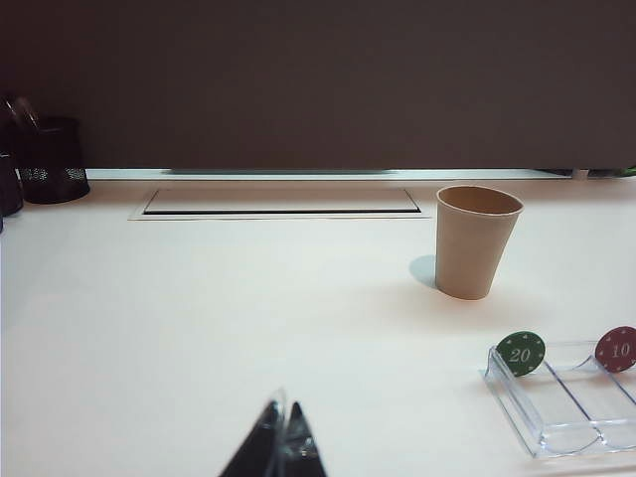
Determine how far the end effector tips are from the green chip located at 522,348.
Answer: Approximately 0.274 m.
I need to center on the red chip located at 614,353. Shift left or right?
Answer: Right.
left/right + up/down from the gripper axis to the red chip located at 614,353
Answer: Right: 0.219 m, down: 0.155 m.
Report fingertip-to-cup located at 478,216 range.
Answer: Approximately 0.320 m.
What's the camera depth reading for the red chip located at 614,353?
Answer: Approximately 0.333 m.
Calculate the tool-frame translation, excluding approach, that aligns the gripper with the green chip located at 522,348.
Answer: Right: 0.146 m, down: 0.144 m.
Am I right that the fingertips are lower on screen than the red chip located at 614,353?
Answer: Yes.
